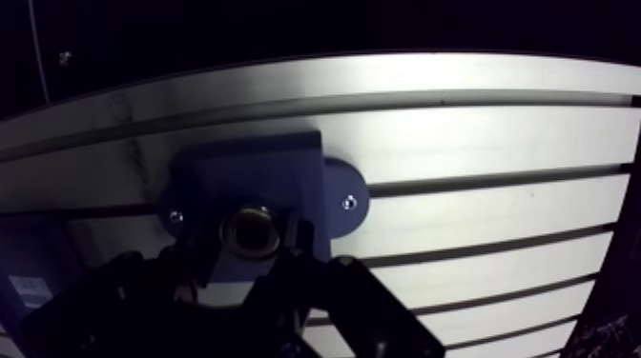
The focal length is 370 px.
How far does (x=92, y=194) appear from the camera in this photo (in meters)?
0.201

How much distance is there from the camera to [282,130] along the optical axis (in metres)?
0.184

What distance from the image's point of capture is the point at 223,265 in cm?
19.1

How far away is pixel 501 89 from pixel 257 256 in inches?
6.20

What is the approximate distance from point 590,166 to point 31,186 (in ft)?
1.273

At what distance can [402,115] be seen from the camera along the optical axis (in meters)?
0.181

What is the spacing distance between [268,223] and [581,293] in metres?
0.272

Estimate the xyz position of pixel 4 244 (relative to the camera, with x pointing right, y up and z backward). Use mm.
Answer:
(-252, -45, -212)

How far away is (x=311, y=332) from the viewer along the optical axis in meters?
0.251

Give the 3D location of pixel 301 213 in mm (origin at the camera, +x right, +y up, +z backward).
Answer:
(-7, -12, -177)

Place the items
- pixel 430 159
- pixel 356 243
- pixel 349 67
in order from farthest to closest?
1. pixel 356 243
2. pixel 430 159
3. pixel 349 67

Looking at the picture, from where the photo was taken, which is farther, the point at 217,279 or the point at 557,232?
the point at 557,232

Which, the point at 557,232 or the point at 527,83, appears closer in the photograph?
the point at 527,83

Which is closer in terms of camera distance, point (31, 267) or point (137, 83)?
point (137, 83)

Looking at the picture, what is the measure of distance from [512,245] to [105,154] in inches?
10.51

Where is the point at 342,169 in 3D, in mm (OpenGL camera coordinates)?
(13, 10, -187)

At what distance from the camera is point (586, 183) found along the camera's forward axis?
19.8 cm

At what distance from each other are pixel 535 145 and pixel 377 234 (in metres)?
0.110

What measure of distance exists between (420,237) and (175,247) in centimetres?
14.1

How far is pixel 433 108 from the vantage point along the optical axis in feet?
0.589

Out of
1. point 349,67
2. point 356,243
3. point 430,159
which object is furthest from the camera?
point 356,243

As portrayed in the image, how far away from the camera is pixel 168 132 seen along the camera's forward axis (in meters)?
0.184

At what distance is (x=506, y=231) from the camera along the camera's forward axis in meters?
0.213
